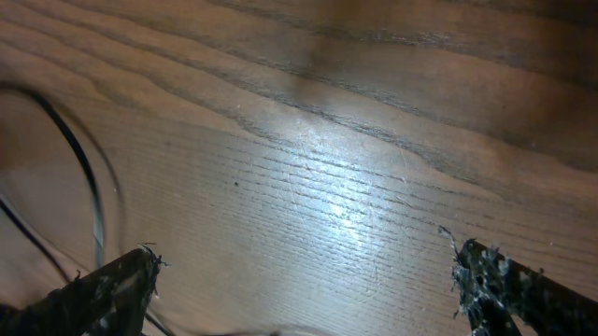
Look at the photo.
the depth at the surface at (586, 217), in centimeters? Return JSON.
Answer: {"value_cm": 11.2}
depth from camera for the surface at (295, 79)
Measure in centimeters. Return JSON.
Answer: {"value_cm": 12.7}
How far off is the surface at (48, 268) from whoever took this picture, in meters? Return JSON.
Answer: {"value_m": 0.319}
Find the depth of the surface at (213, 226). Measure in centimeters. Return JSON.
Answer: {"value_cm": 19.0}
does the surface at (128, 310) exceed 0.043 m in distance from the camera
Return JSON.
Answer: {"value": true}
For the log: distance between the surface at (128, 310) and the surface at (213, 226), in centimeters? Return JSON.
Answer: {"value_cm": 10.8}
